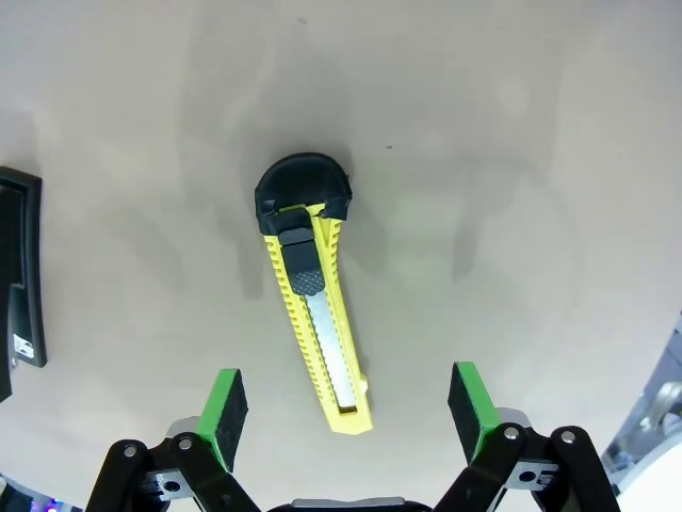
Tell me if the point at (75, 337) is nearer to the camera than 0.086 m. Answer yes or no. No.
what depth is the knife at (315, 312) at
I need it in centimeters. 16.7 cm.
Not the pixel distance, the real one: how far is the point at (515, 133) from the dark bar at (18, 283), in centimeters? 24.8 cm.
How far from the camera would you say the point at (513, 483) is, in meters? 0.086 m.
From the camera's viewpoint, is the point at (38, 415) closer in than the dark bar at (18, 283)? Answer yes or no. No.
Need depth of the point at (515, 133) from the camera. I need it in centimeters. 14.5 cm.
